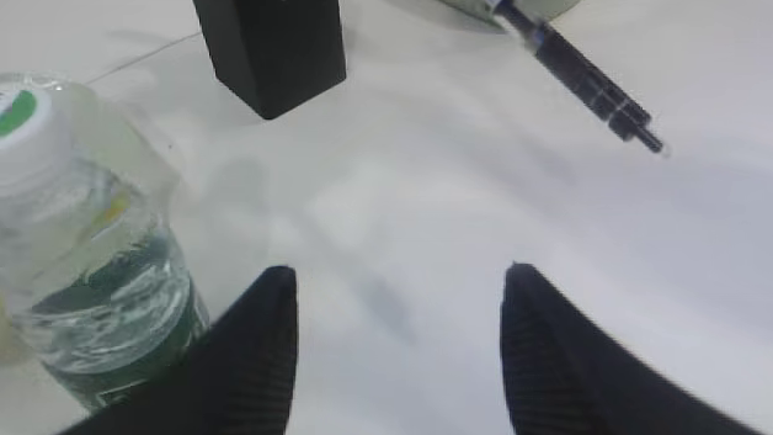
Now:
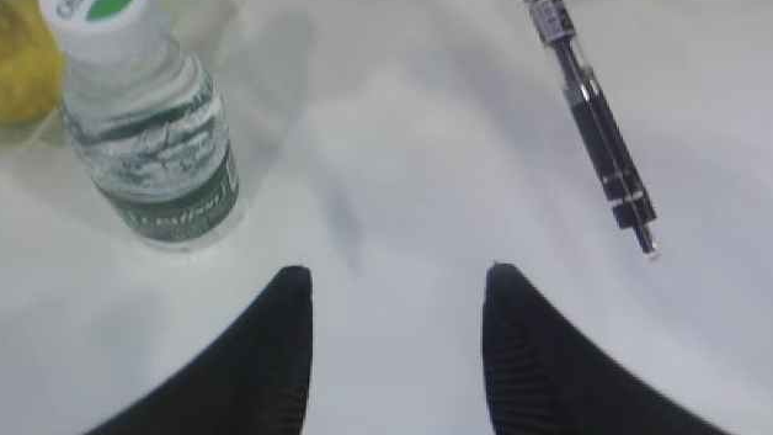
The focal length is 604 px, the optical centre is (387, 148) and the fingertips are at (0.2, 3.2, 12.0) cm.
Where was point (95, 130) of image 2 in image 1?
[30, 291]
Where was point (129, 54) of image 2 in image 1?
[46, 179]
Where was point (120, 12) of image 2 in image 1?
[24, 124]
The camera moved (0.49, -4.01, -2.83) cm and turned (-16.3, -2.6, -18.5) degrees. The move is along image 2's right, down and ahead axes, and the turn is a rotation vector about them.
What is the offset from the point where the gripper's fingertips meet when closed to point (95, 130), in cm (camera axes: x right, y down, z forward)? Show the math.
Same point in image 1: (30, 291)
Lens distortion: small
With the camera's turn undone = (30, 291) rotated by (16.3, 2.6, 18.5) degrees = (67, 5)
Disparity in y = 5 - 130 = -125 px
Pixels from centre = 5 - 148 = -143 px
Depth = (focal length * move down - pixels from centre * move ahead) / disparity = (604 * (-4.01) - (-143) * (-2.83)) / (-125) = (-2422.04 - 404.69) / (-125) = -2826.73 / (-125) = 22.6 cm
Right of the camera = (x - centre x) * depth / focal length = (95 - 387) * 22.6 / 604 = -10.9 cm
Down from the camera = (y - centre y) * depth / focal length = (130 - 148) * 22.6 / 604 = -0.7 cm
From the fingertips = (right, down, depth) - fingertips = (-10.9, -0.7, 22.6) - (0.2, 3.2, 12.0) = (-11.1, -3.9, 10.6) cm
Between the fingers? no
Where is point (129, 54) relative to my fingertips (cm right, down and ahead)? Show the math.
Same point in image 1: (46, 179)
Lens distortion: small
With the camera's turn undone = (46, 179) rotated by (16.3, 2.6, 18.5) degrees = (100, -102)
Disparity in y = -102 - 54 = -156 px
Pixels from centre = -102 - 148 = -250 px
Depth = (focal length * move down - pixels from centre * move ahead) / disparity = (604 * (-4.01) - (-250) * (-2.83)) / (-156) = (-2422.04 - 707.5) / (-156) = -3129.54 / (-156) = 20.1 cm
Right of the camera = (x - centre x) * depth / focal length = (129 - 387) * 20.1 / 604 = -8.6 cm
Down from the camera = (y - centre y) * depth / focal length = (54 - 148) * 20.1 / 604 = -3.1 cm
From the fingertips = (right, down, depth) - fingertips = (-8.6, -3.1, 20.1) - (0.2, 3.2, 12.0) = (-8.8, -6.3, 8.1) cm
Between the fingers? no
